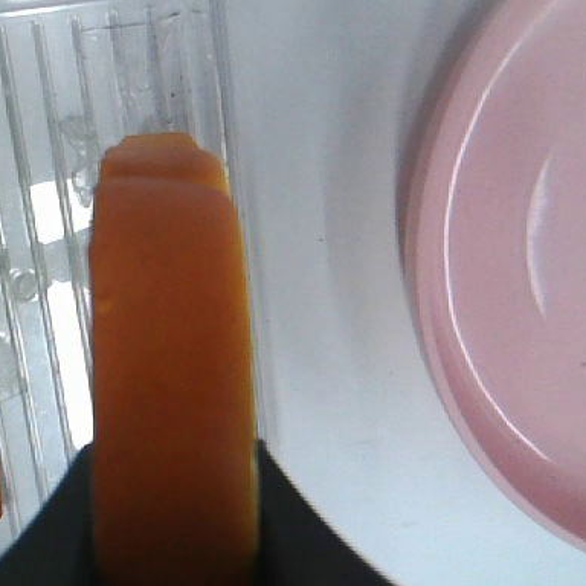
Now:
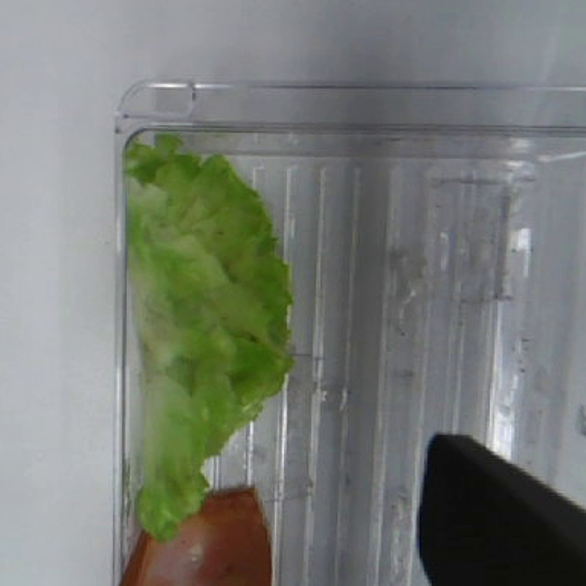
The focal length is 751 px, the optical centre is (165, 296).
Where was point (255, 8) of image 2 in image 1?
out of view
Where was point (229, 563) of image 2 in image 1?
out of view
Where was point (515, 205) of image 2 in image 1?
[163, 44]
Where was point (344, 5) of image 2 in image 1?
out of view
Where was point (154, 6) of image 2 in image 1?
out of view
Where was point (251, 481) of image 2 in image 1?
out of view
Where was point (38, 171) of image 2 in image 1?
out of view
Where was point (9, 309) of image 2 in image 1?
out of view
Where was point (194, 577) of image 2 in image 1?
out of view
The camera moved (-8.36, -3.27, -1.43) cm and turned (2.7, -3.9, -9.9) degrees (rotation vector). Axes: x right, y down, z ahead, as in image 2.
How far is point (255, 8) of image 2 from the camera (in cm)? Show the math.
Same point in image 1: out of view, so can't triangulate
Estimated depth ~ 24.0 cm
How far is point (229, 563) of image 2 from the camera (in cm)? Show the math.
Same point in image 1: out of view, so can't triangulate
Estimated depth ~ 25.7 cm
